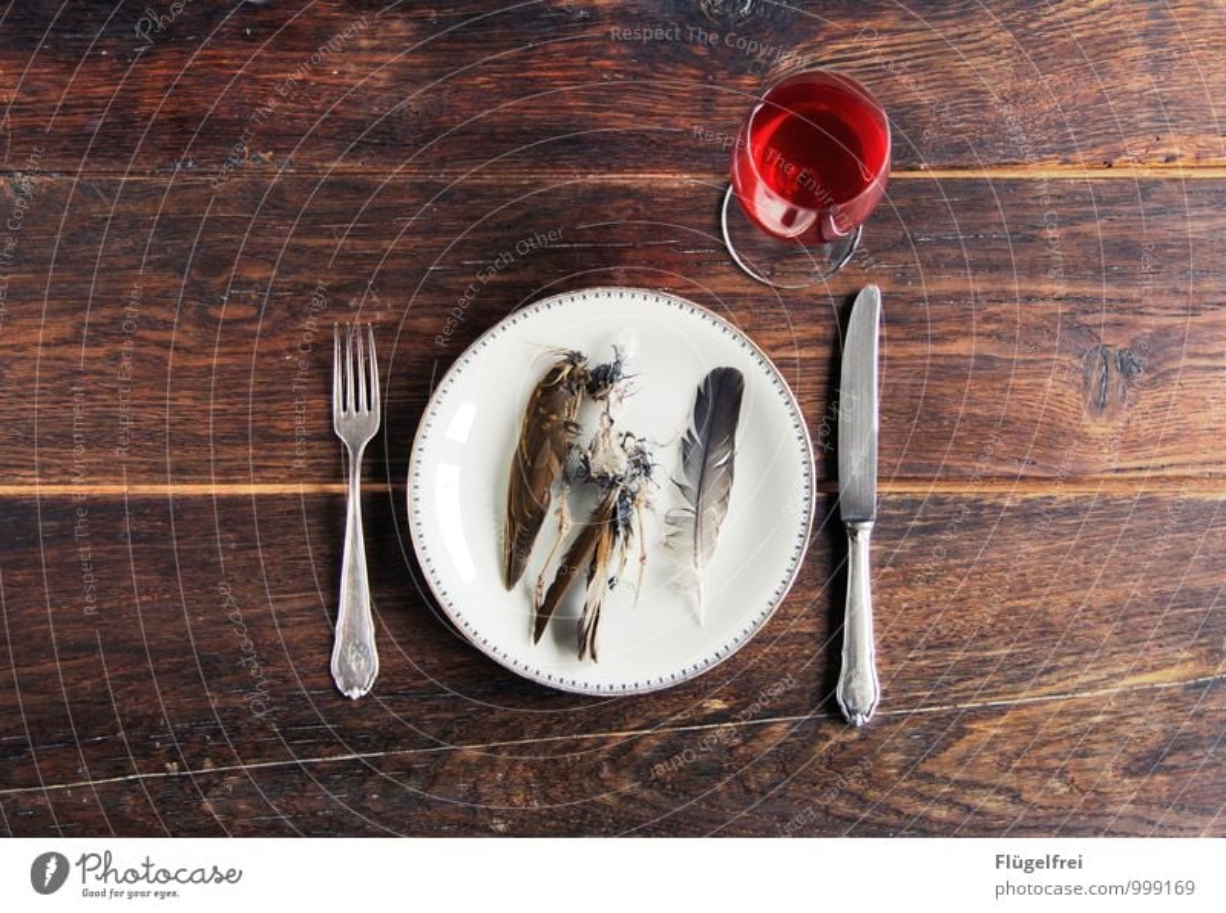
**Judging by the image, how wide do you think the wine glass at [805, 178] is?
A. 2 inches B. 3 inches C. 5 inches**
B.

**Can you estimate how wide the plate rim at [696, 668] actually is?
A. 5 inches B. 26 inches C. 15 inches D. 9 inches**
D.

**Could you tell me how long the silver knife at [857, 503] is in the real world?
A. 10 inches B. 5 inches C. 3 inches D. 18 inches**
A.

**More than 4.1 inches wide: is that true of the white plate at [655, 414]?
A. No B. Yes**
B.

**I'm wondering how far the plate rim at [696, 668] is from the silver fork at [354, 566].
A. 8 inches B. 15 inches C. 29 inches**
A.

**The length of the gray and white feather at [704, 478] is what?
A. 3 inches B. 6 inches**
B.

**Can you estimate how long the silver fork at [354, 566] is?
A. 4 inches B. 8 inches C. 2 inches**
B.

**Width of the gray and white feather at [704, 478] please. No need to be exact.**
1 inch

